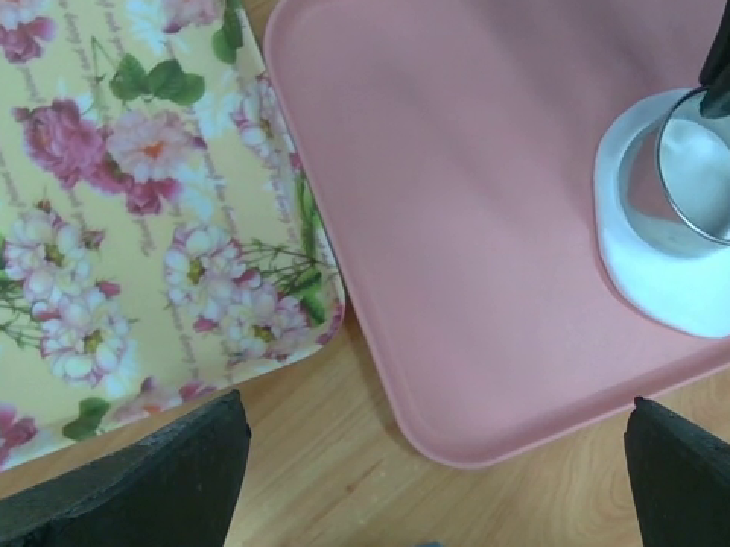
### Is the perpendicular distance from the pink tray at 460,72 to the gripper's pointing axis at most 1 centimeter? Answer yes or no.
No.

### To put the floral cloth at 61,266 where the pink tray at 460,72 is, should it go right or left in the photo?
right

